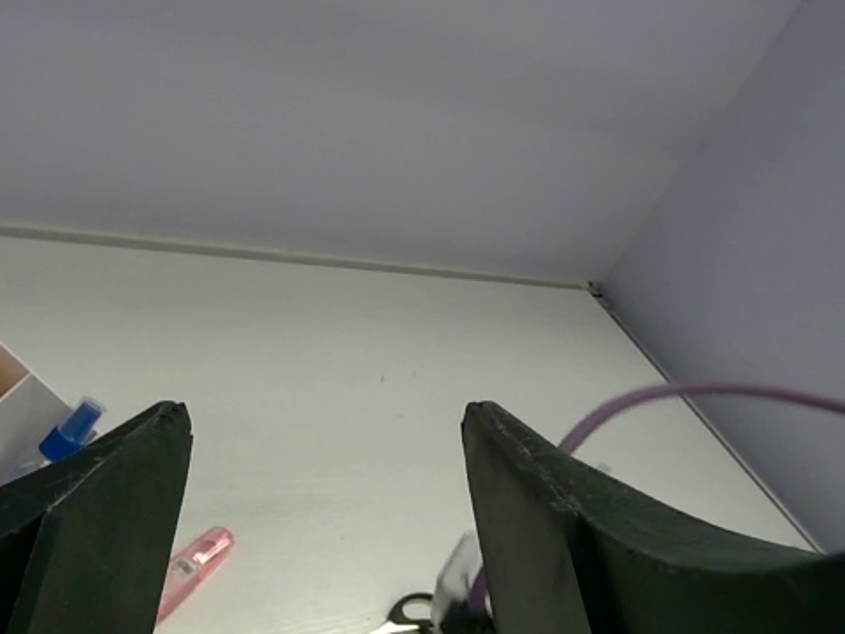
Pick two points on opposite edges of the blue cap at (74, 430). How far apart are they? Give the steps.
True size ≈ 4.4 cm
Edges: (46, 459), (101, 404)
Size in the image = sqrt((101 - 46)^2 + (459 - 404)^2) = 78 px
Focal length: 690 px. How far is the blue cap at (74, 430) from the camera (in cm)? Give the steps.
Distance from the camera = focal length * true size / size in the image = 690 * 4.4 / 78 = 38.9 cm
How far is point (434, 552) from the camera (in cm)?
56.5
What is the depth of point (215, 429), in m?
0.578
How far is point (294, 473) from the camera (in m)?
0.574
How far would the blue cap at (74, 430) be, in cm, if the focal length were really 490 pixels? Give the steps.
Distance from the camera = focal length * true size / size in the image = 490 * 4.4 / 78 = 27.6 cm
